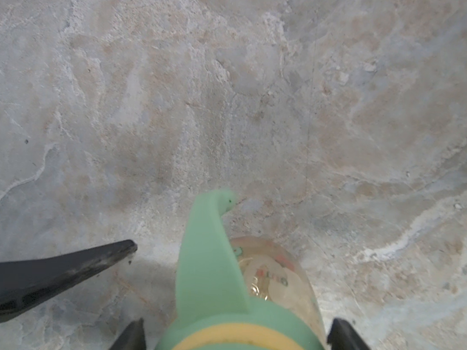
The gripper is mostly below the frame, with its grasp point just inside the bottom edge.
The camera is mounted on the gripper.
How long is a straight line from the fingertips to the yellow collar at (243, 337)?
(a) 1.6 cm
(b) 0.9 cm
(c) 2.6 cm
c
